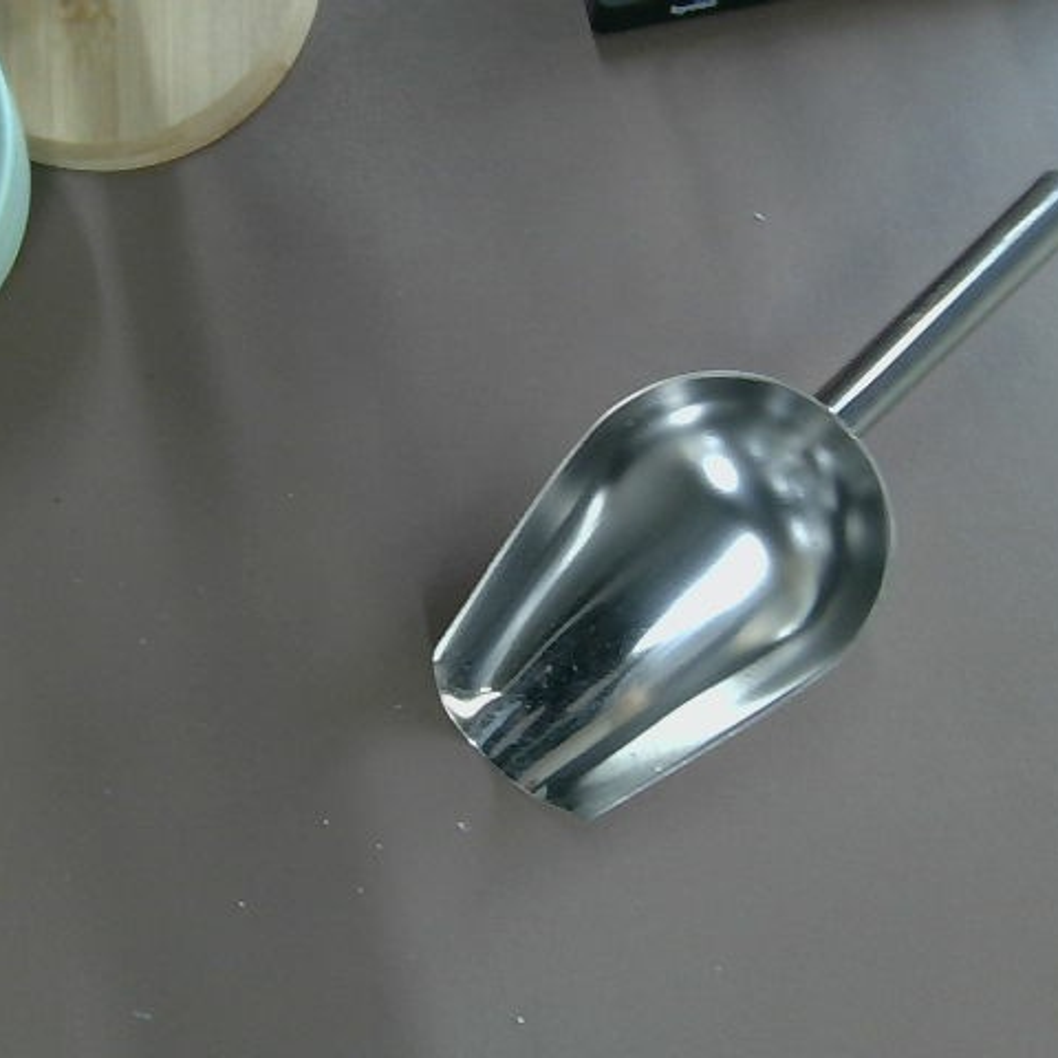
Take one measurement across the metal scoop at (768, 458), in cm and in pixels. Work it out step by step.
Actual size ≈ 7.8 cm
Edges: (668, 381), (887, 551)
Apparent size = √((887 − 668)² + (551 − 381)²) = 277 px
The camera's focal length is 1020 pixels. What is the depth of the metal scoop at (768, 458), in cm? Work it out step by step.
Distance from the camera = focal length × actual size / apparent size = 1020 × 7.8 / 277 = 28.7 cm
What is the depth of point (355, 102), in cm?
34.7
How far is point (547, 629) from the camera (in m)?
0.310
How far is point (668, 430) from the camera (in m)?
0.298
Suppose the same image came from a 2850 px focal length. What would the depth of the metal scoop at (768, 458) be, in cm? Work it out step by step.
Distance from the camera = focal length × actual size / apparent size = 2850 × 7.8 / 277 = 80.3 cm
